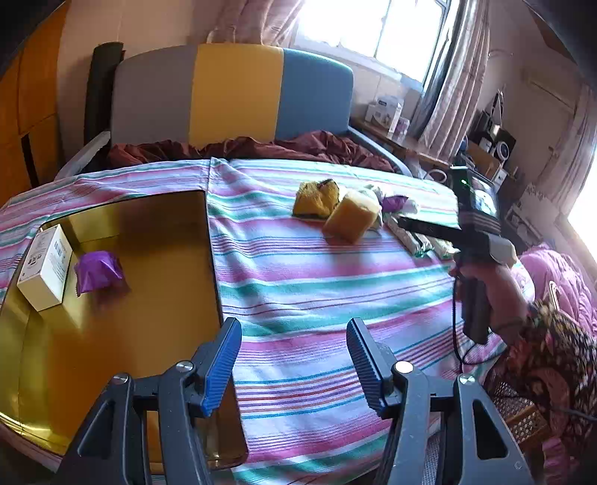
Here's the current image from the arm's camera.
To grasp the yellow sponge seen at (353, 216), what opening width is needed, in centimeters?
5.3 cm.
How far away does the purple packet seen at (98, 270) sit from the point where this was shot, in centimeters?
17.8 cm.
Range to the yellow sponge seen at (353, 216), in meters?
0.298 m.
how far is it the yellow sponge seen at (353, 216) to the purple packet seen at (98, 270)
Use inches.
12.6 in.
